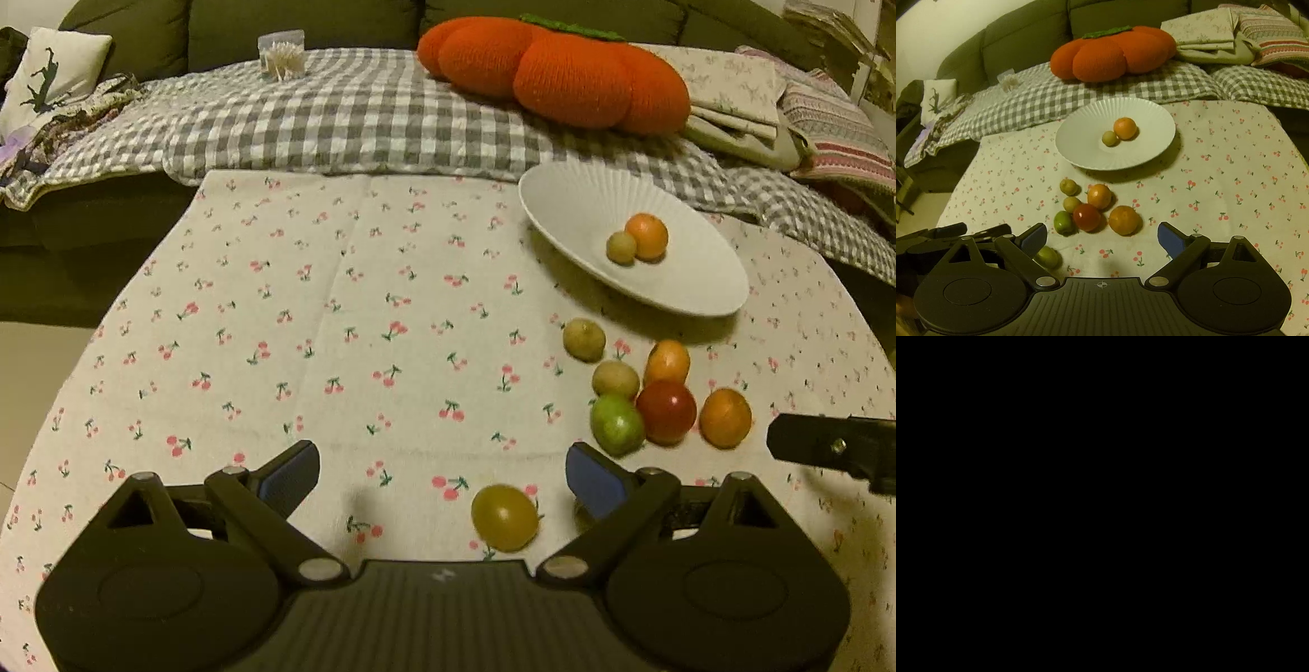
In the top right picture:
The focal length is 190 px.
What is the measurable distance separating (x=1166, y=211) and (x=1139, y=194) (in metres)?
0.05

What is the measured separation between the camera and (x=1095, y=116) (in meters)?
0.38

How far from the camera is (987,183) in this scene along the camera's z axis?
14.50 inches

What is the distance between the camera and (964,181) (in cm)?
40.0

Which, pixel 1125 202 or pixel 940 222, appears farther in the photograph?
pixel 940 222

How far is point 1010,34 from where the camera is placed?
72.7 cm

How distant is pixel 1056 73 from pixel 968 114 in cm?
46.9

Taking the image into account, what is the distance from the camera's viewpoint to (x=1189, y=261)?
67 mm

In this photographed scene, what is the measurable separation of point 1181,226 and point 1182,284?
17.8cm

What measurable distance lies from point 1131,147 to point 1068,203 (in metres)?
0.15

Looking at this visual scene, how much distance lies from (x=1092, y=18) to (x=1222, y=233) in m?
0.95

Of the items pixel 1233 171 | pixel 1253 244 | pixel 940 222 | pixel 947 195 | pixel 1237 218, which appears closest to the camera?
pixel 1253 244

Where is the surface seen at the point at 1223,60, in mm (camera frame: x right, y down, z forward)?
(353, -346, 401)

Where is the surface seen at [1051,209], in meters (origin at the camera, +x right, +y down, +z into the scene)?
(-0.078, 0.046, 0.281)

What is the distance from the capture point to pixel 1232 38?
34.0 centimetres

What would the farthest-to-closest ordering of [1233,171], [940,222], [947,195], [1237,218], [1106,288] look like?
[947,195]
[940,222]
[1233,171]
[1237,218]
[1106,288]

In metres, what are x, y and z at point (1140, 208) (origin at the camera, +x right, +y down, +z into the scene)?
(0.049, 0.039, 0.250)

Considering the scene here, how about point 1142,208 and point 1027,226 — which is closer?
point 1142,208

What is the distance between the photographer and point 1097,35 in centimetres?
40.1

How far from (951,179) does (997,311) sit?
3.429 feet

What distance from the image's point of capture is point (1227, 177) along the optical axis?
9.55 inches

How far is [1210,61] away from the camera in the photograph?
0.43m

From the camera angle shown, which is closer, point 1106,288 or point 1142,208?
point 1106,288
